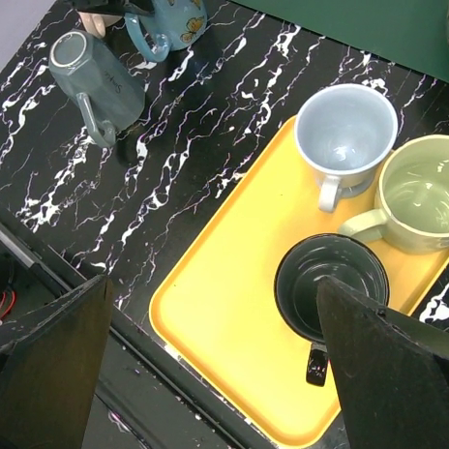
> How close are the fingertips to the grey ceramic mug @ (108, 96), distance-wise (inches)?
About 14.9 inches.
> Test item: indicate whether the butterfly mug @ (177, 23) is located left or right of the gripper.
Left.
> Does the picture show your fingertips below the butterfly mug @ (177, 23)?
Yep.
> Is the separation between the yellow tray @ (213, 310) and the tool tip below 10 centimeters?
Nope.
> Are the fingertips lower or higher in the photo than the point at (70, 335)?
Higher.
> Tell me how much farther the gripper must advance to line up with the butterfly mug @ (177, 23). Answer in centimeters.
About 43.8 centimeters.
